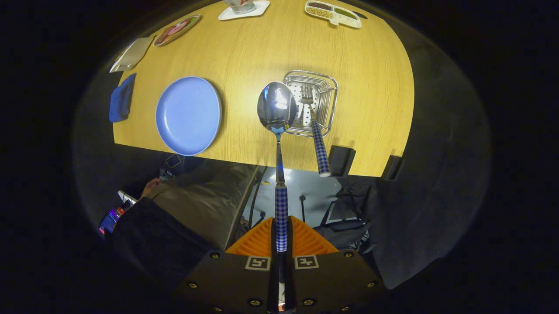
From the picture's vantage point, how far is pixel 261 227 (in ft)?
0.385

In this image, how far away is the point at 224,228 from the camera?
30.4 centimetres

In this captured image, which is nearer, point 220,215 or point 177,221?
point 177,221

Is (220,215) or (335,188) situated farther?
(335,188)

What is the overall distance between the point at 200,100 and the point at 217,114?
0.064m

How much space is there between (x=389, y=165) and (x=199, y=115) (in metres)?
0.482

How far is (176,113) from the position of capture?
260mm

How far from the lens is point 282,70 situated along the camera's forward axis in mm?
227

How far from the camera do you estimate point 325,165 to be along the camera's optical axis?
15.6cm

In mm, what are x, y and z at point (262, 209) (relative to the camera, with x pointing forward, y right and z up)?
(1331, -207, -524)

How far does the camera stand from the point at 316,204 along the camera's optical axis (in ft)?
4.247

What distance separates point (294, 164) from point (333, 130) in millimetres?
122

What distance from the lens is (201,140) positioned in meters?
0.285

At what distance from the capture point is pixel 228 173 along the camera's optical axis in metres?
0.556

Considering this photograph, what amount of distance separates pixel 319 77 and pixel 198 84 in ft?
0.843

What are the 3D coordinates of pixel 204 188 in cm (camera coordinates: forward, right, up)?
(39.5, -24.6, -9.5)

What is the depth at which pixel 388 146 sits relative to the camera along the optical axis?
28.4cm

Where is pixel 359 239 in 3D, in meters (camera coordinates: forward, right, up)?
(0.764, 0.547, -0.626)

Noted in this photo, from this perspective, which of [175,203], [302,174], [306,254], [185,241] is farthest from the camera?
[302,174]

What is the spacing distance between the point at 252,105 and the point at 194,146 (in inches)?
6.93

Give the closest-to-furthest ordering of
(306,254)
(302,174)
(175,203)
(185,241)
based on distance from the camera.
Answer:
1. (306,254)
2. (185,241)
3. (175,203)
4. (302,174)

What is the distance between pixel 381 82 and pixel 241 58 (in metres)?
0.312
